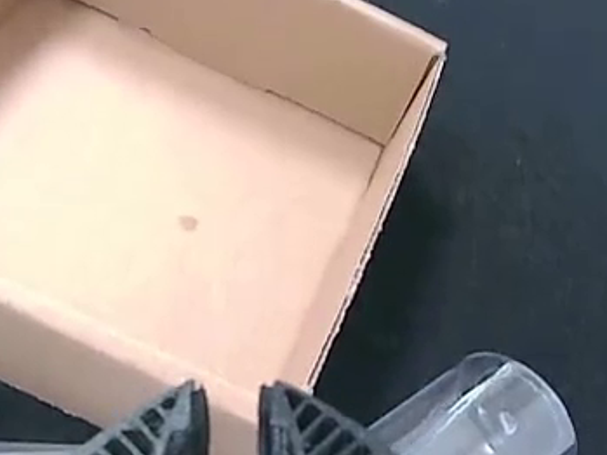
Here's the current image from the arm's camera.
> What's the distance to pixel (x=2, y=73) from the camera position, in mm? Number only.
271
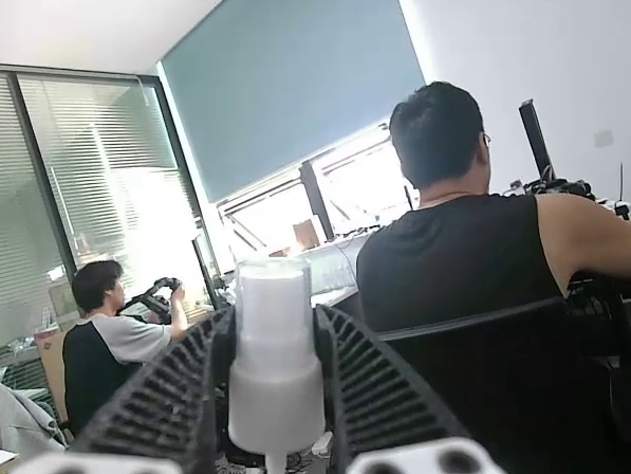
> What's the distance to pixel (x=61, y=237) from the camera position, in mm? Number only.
3159
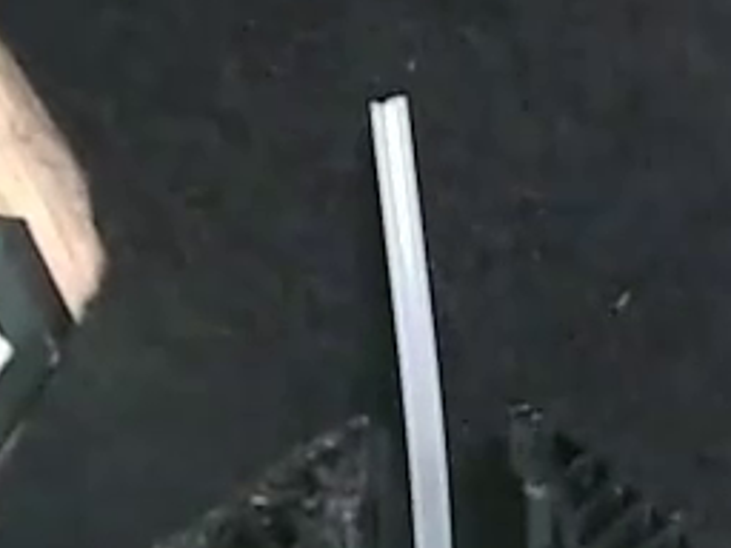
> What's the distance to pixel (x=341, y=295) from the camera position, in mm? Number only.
126
